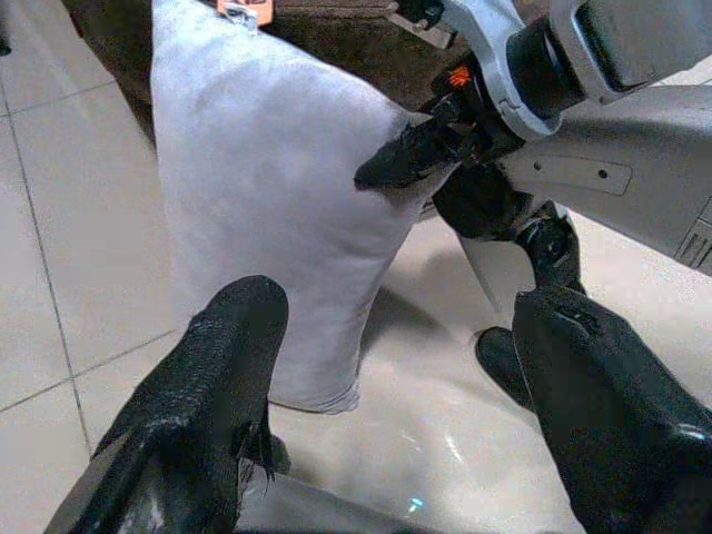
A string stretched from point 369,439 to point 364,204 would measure 359 millimetres.
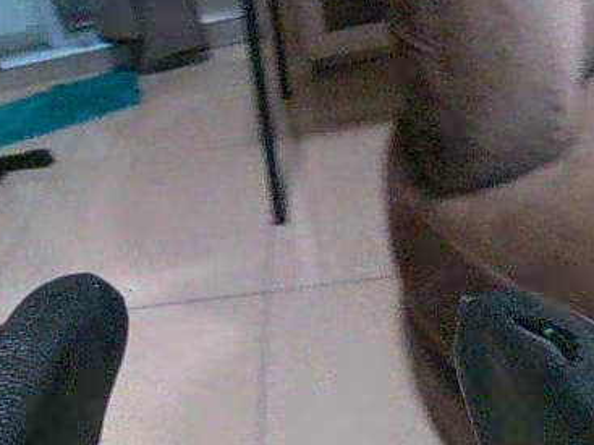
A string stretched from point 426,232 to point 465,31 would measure 180 millimetres.
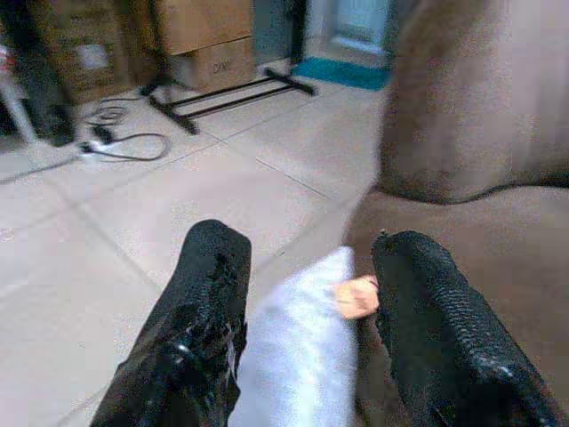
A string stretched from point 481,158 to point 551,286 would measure 191 millimetres.
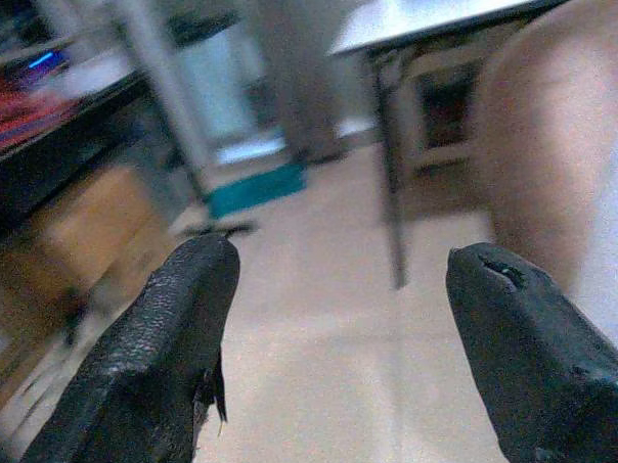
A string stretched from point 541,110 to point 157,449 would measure 596 millimetres.
